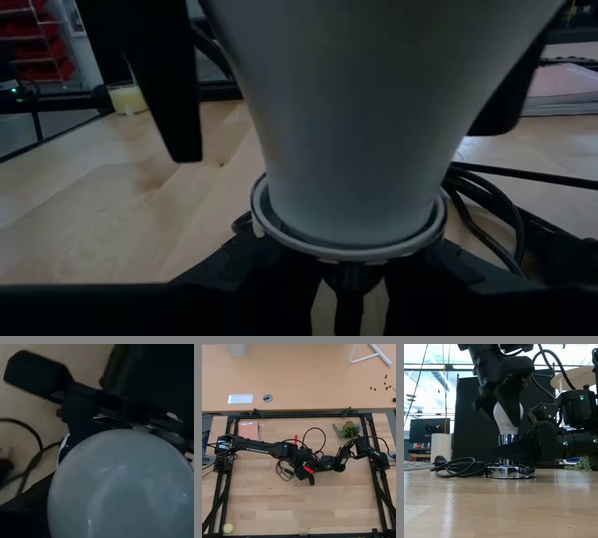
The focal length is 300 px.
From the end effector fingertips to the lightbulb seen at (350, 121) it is 6.2 cm.
